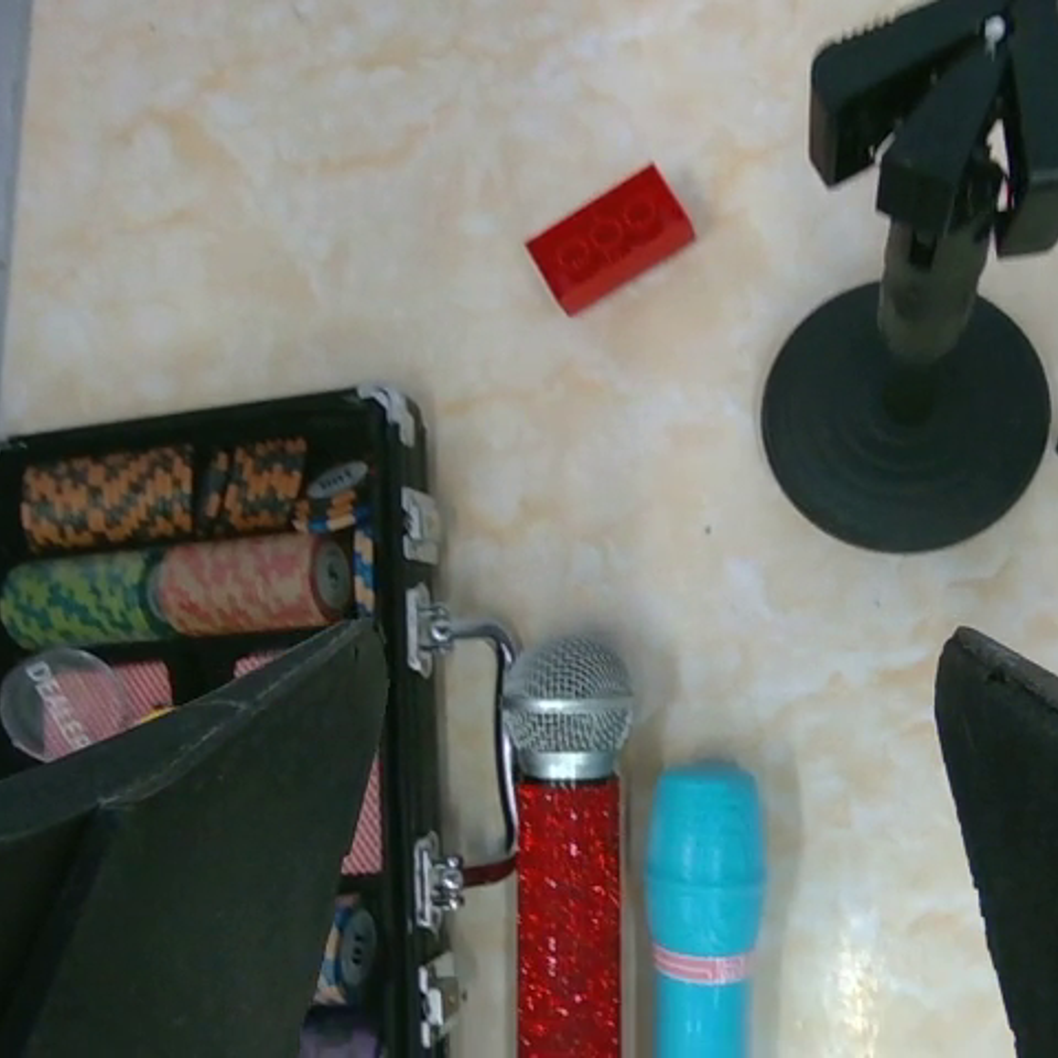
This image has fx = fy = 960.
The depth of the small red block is three hundred ninety-seven millimetres.
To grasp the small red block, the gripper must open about thirty-six millimetres.
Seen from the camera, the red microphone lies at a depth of three hundred forty-three millimetres.
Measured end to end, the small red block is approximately sixty-four millimetres.
